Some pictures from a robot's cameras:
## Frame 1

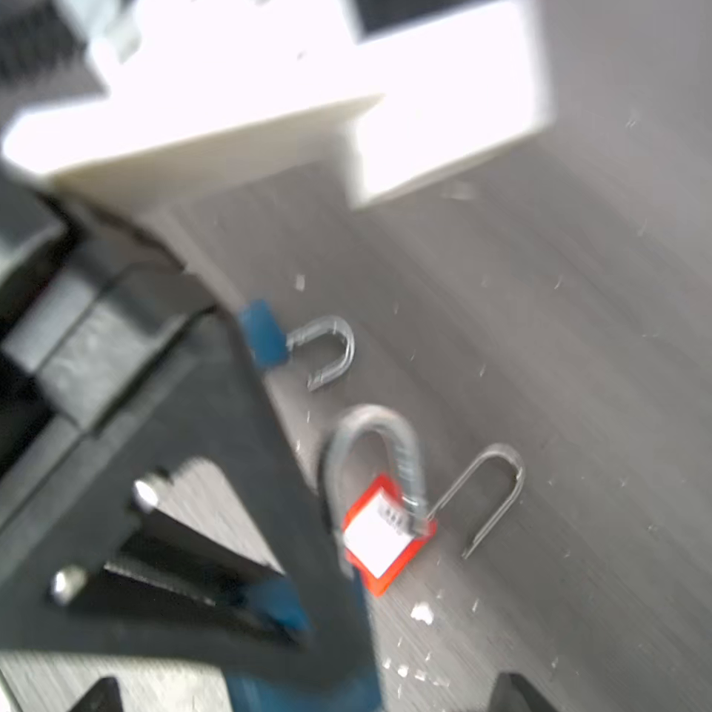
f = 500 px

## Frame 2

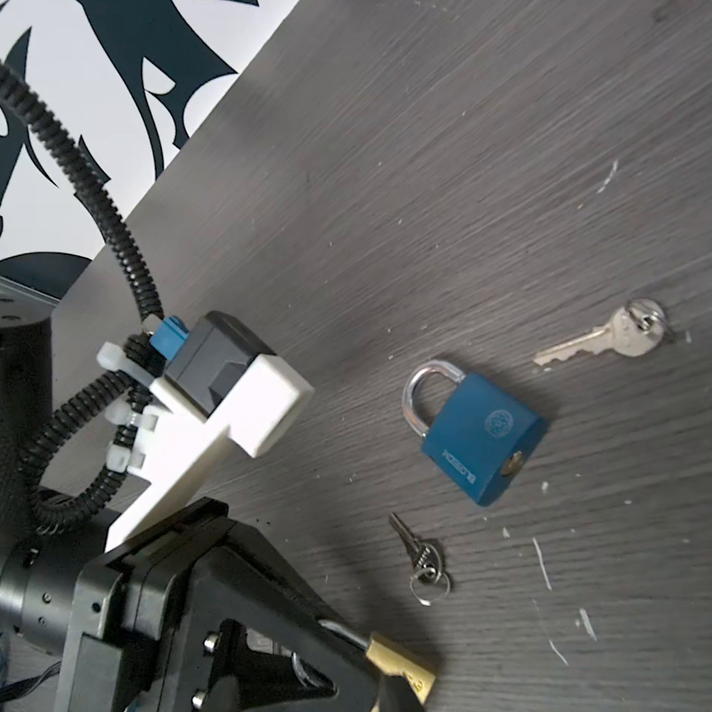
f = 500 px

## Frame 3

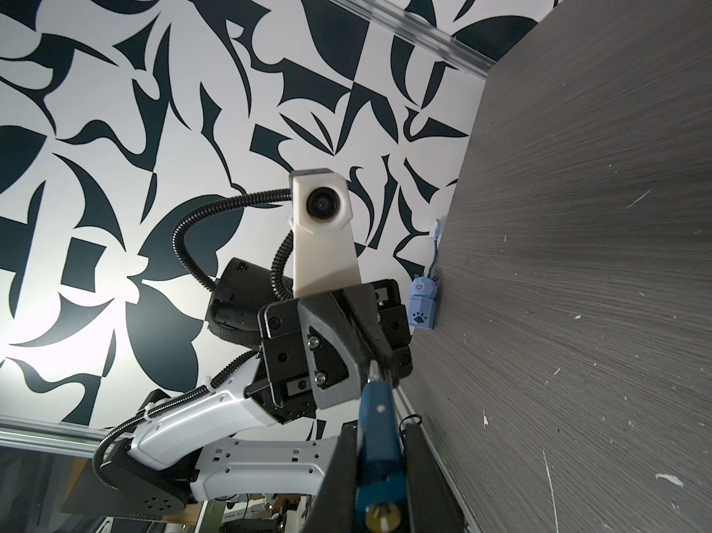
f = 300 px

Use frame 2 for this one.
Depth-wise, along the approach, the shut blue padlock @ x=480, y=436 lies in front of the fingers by 101 millimeters.
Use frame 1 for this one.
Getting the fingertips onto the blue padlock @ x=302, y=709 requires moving 1 millimeter left, 25 millimeters down and 16 millimeters forward.
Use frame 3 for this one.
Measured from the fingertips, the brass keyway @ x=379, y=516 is 34 millimeters away.
